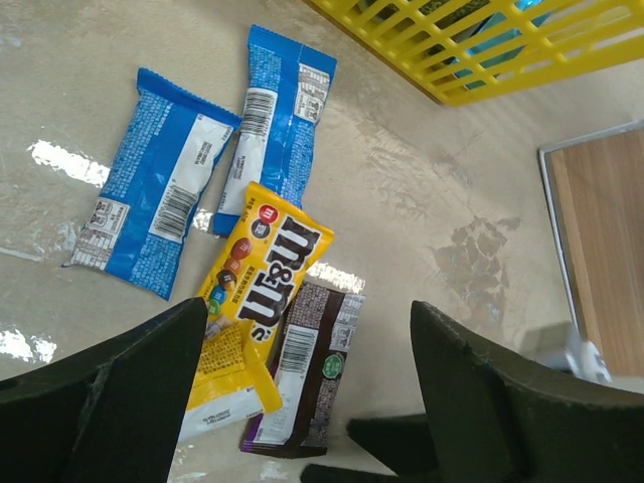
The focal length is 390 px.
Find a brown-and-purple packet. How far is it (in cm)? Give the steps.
Location: (318, 331)
Edge pixels: (281, 457), (323, 286)
Size in pixels = √((323 - 281)² + (457 - 286)²) = 176 px
Actual size ≈ 12.4 cm
Distance from the camera = focal length × actual size / size in pixels = 390 × 12.4 / 176 = 27.5 cm
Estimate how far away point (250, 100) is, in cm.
25.6
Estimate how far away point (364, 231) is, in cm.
31.0
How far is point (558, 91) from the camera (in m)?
0.42
